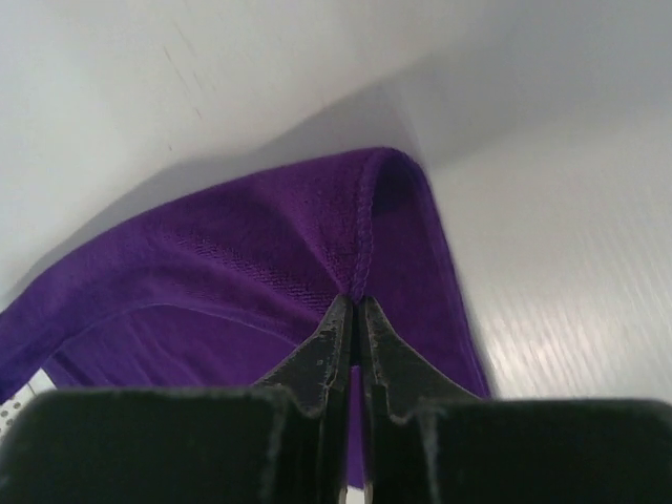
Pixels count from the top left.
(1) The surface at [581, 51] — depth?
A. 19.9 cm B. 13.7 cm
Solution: B.
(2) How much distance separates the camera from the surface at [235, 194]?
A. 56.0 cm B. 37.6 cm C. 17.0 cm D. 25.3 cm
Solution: D.
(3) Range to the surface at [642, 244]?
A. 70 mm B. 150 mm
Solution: B.
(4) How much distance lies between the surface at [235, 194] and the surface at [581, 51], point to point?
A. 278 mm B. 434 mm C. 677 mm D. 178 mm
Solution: D.
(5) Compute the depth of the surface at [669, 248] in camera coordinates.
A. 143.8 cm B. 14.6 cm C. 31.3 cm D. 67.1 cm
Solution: B.
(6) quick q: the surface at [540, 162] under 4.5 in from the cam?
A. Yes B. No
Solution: B.
